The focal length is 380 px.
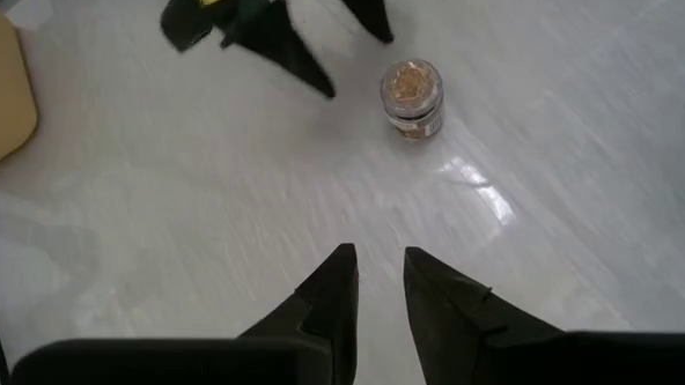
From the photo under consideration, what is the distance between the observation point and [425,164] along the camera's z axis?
0.274 m

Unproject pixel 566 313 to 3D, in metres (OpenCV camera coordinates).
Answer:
(0.140, 0.076, 0.228)

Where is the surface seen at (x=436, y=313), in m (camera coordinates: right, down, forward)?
(0.021, 0.027, 0.081)

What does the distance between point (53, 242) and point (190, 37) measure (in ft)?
0.911

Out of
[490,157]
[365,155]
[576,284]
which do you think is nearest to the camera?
[576,284]

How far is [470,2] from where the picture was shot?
294 millimetres

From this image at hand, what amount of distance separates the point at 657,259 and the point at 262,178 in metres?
0.278

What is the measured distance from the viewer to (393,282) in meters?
0.261

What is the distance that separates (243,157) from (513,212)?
216mm

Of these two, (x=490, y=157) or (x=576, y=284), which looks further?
(x=490, y=157)

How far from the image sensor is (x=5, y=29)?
1.325 feet

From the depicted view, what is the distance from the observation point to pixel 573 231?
0.780ft

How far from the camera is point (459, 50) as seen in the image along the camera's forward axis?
0.287 metres

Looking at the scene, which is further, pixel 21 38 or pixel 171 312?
pixel 21 38

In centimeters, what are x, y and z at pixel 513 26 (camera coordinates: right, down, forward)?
(12.9, -12.6, 28.0)

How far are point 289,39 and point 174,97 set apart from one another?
17.5 centimetres

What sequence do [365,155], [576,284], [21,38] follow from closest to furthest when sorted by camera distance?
1. [576,284]
2. [365,155]
3. [21,38]

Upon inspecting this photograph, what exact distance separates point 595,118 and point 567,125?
0.058 ft

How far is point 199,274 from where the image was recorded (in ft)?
1.003

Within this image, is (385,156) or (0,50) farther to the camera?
(0,50)

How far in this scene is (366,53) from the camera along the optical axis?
1.013 ft

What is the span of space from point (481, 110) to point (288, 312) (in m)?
0.249

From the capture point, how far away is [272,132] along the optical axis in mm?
316
